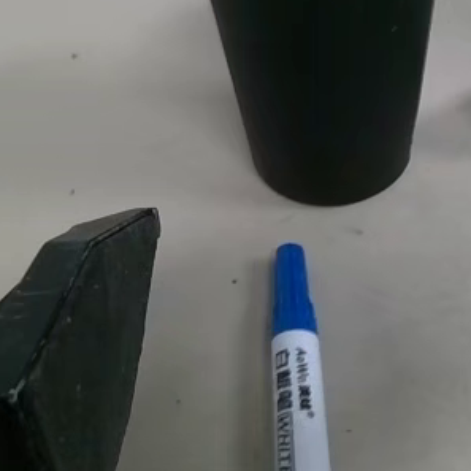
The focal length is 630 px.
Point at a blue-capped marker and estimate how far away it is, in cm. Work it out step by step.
Position in the image: (300, 416)
Opposite edges: (273, 390), (322, 386)
Apparent size = √((322 - 273)² + (390 - 386)²) = 49 px
True size ≈ 1.2 cm
Depth = focal length × true size / apparent size = 630 × 1.2 / 49 = 15.4 cm
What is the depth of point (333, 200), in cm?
20.0
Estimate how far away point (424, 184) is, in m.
0.202
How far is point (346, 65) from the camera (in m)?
0.166
